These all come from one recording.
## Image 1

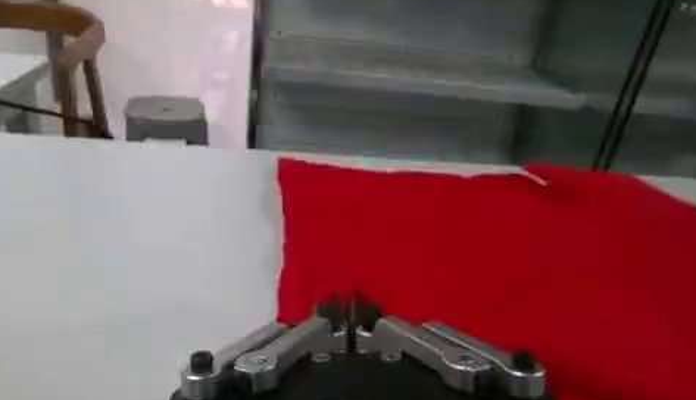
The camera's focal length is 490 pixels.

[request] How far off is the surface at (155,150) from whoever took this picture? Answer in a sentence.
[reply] The distance from the camera to the surface at (155,150) is 526mm.
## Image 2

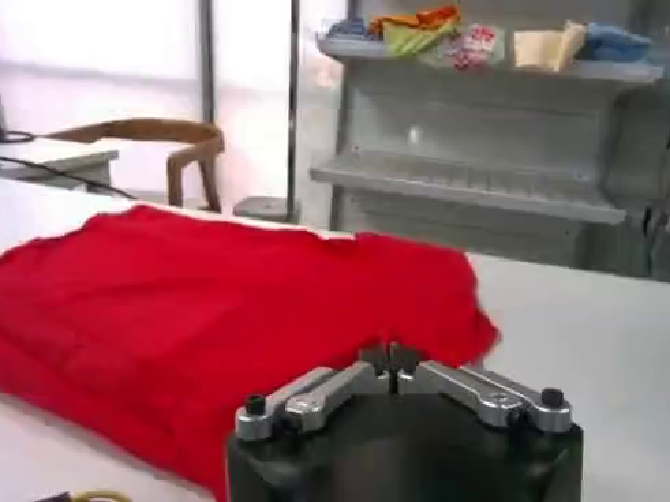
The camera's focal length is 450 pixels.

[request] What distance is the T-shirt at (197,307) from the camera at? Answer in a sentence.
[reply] By my estimate, the T-shirt at (197,307) is 432mm from the camera.
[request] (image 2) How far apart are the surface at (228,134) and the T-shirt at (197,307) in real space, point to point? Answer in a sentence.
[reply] From the surface at (228,134) to the T-shirt at (197,307) it is 1801mm.
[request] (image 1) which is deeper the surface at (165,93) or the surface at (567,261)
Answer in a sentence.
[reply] Between the surface at (165,93) and the surface at (567,261), the one lying at greater depth is the surface at (165,93).
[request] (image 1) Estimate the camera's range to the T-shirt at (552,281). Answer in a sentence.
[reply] The distance between the camera and the T-shirt at (552,281) comes out to 407mm.
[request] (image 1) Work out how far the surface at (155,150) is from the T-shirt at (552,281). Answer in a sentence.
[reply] Taking depth into account, the surface at (155,150) and the T-shirt at (552,281) are 417mm apart.
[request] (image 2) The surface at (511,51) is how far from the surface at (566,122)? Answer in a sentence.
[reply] Measured point to point, the surface at (566,122) and the surface at (511,51) are 452mm apart.
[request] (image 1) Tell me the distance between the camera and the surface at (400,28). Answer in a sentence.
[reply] From the lens, the surface at (400,28) is about 1550mm away.
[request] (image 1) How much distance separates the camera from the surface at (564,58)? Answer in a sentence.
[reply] The distance between the lens and the surface at (564,58) is 1582mm.
